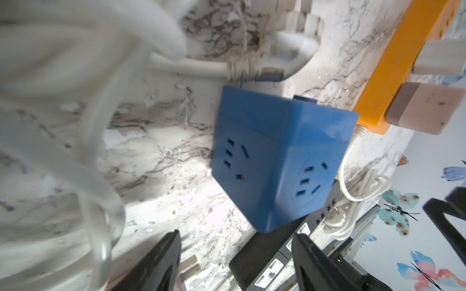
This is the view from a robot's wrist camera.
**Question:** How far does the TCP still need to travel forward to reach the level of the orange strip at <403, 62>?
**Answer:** 14.4 cm

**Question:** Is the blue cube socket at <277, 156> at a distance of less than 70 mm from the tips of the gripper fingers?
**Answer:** Yes

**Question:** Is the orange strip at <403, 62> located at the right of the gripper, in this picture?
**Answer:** Yes

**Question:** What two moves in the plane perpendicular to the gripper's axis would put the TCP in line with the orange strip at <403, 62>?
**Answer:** 19.2 cm right, 8.6 cm up

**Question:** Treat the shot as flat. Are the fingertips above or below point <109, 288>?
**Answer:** Above

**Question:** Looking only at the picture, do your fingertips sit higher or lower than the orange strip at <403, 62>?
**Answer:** Lower

